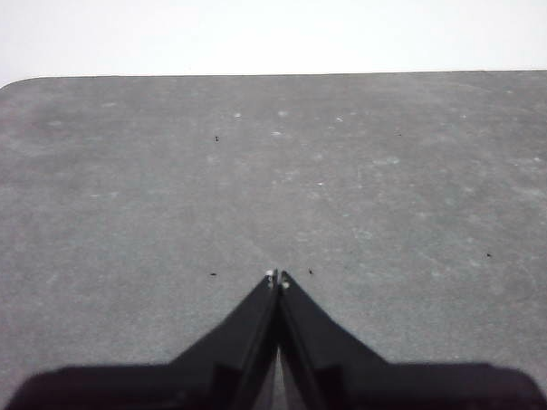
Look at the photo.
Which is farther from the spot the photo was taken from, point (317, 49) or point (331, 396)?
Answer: That would be point (317, 49).
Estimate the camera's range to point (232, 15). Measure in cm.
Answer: 68.7 centimeters or so.
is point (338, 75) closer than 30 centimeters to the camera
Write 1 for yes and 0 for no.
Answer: 0
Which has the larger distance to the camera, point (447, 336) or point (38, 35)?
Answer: Point (38, 35) is more distant.
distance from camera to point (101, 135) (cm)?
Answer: 51.3 centimeters from the camera.
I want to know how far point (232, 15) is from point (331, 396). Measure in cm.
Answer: roughly 71.7 centimeters
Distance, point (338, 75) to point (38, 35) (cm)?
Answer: ~50.7 centimeters
